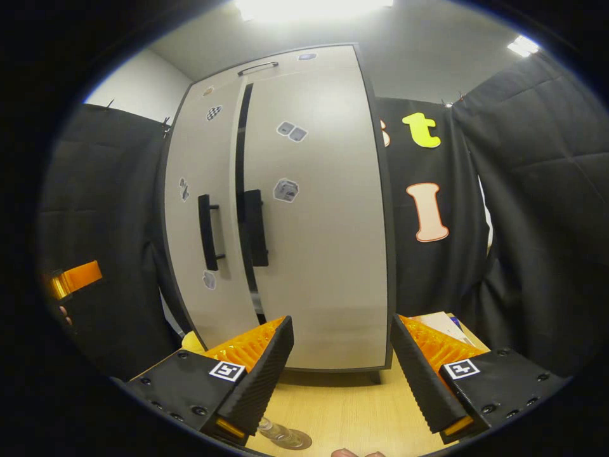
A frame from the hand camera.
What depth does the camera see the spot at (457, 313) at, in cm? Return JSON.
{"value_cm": 73.2}
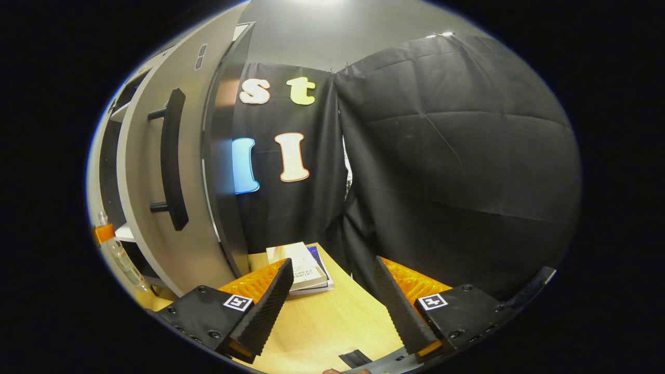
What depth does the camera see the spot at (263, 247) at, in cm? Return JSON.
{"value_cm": 83.3}
